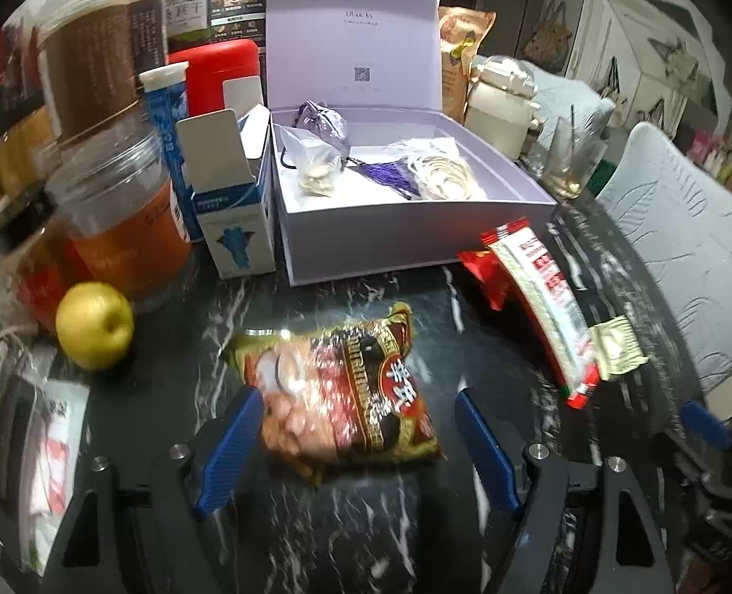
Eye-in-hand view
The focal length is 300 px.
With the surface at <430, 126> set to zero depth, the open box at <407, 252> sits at -0.144 metres.
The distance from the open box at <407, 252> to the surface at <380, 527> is 0.170 metres.
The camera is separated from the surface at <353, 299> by 0.197 metres.
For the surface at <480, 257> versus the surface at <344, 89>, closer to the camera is the surface at <480, 257>.
